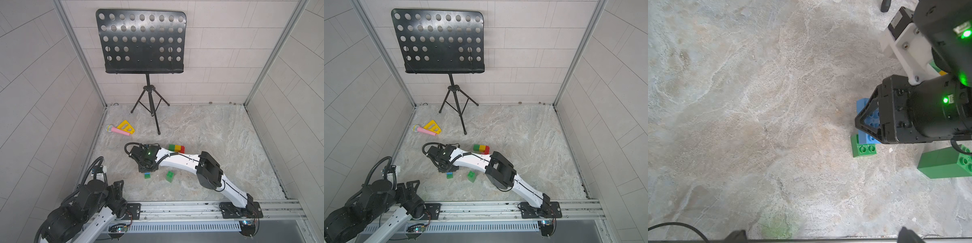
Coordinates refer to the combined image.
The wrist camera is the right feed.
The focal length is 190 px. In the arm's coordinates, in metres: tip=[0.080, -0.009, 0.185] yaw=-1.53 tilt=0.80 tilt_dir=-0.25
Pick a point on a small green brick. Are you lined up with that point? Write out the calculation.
Small green brick: pixel (862, 150)
Spot straight below the gripper: (784, 206)
Gap right in the image ≈ 0.112 m
Gap up in the image ≈ 0.073 m
Image right, in the arm's axes = (cos(yaw), sin(yaw)) = (cos(-1.53), sin(-1.53)) = (0.041, -0.999)
Image up, in the arm's axes = (-sin(yaw), cos(yaw)) = (0.999, 0.041)
Move = gap right × image right + gap up × image up = 0.112 × (0.041, -0.999) + 0.073 × (0.999, 0.041) = (0.078, -0.109) m
Target = tip + move = (0.080, -0.009) + (0.078, -0.109) = (0.158, -0.118) m
Length of the move = √(0.078² + (-0.109)²) = 0.134 m
Lined up (within 0.02 m)? 0.134 ≥ 0.02, so no
